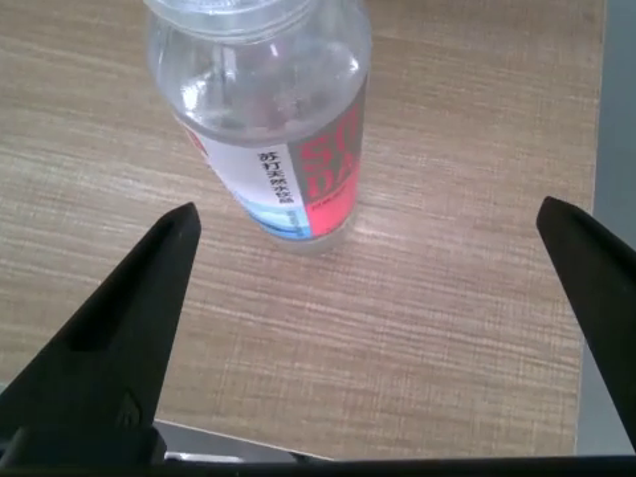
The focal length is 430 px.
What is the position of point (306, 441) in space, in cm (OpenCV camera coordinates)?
(-0.6, 11.0, 23.4)

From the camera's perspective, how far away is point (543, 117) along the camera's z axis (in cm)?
27.7

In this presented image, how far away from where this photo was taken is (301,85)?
0.10 meters

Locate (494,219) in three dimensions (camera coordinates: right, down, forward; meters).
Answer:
(0.109, -0.012, 0.262)

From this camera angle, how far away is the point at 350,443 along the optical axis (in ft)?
0.76

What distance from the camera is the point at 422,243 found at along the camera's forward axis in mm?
260

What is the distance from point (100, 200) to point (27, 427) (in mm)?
234

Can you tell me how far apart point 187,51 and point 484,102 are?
23.5 centimetres

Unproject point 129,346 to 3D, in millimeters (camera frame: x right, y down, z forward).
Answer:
(-35, 20, 82)

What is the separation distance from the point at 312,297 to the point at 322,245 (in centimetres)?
3.6

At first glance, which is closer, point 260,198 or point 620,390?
point 620,390

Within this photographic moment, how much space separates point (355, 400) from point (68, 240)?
0.20 m

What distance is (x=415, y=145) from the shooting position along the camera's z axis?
0.28 meters

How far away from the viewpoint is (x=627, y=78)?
285 millimetres

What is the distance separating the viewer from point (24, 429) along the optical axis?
0.06m

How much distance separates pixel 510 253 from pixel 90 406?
0.24 metres

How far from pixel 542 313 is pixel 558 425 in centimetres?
6.1

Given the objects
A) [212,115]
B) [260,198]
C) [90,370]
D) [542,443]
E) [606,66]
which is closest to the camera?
[90,370]

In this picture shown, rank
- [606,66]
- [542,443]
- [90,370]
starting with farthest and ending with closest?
1. [606,66]
2. [542,443]
3. [90,370]

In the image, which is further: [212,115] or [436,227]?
[436,227]

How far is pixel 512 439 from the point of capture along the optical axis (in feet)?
0.75

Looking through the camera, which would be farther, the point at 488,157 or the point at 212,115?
the point at 488,157

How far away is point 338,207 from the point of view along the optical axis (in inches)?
7.24
